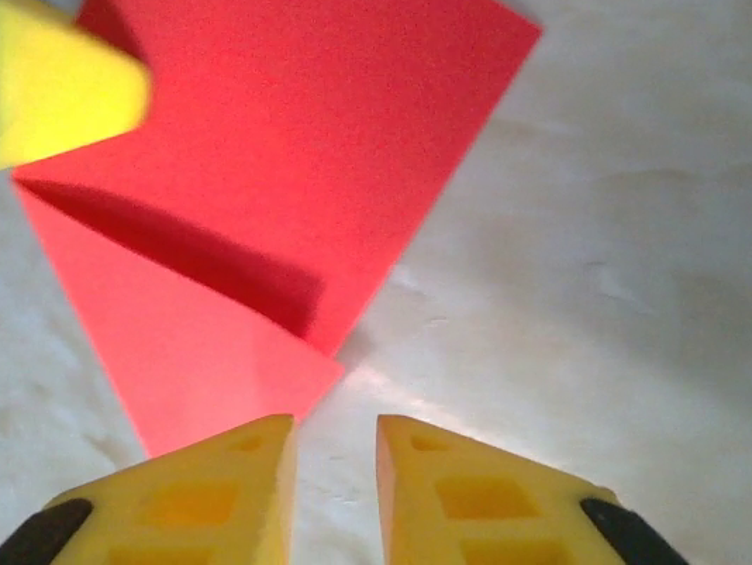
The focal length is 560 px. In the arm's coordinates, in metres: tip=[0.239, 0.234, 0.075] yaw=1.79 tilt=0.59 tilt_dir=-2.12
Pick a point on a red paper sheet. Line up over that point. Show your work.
Red paper sheet: at (328, 68)
Where the gripper would land: (441, 348)
Error right in the image ~ -0.024 m
Error up in the image ~ 0.075 m
Image right, in the arm's axes = (cos(yaw), sin(yaw)) = (cos(1.79), sin(1.79)) = (-0.217, 0.976)
Image up, in the arm's axes = (-sin(yaw), cos(yaw)) = (-0.976, -0.217)
Move = error right * image right + error up * image up = -0.024 * (-0.217, 0.976) + 0.075 * (-0.976, -0.217) = (-0.068, -0.040) m
Goal = tip + move = (0.239, 0.234) + (-0.068, -0.040) = (0.171, 0.194) m
Length of the move = sqrt((-0.068)**2 + (-0.040)**2) = 0.079 m
Lined up before the move (within 0.02 m)? 0.079 >= 0.02, so no
